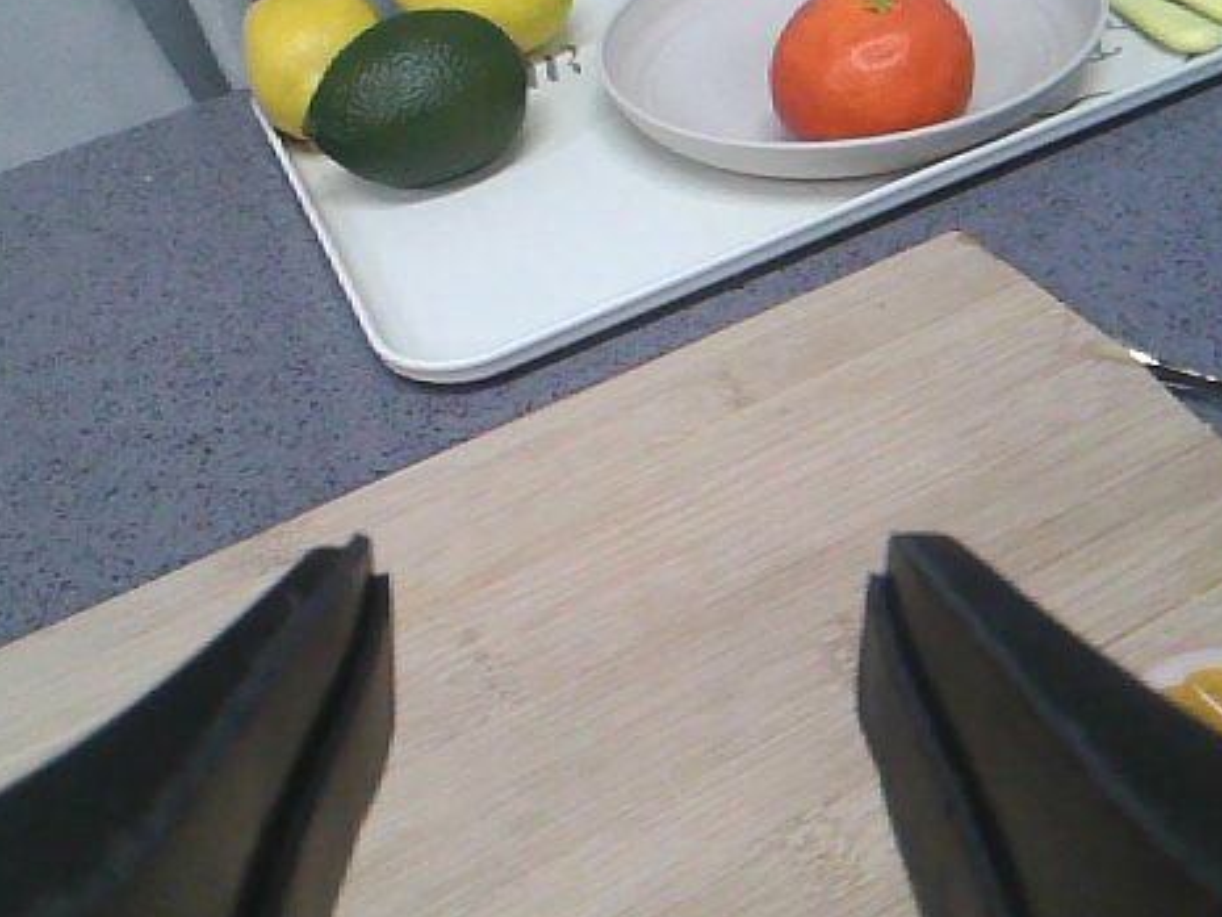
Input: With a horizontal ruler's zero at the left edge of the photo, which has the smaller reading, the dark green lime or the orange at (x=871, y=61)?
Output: the dark green lime
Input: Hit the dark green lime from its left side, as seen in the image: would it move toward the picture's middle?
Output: yes
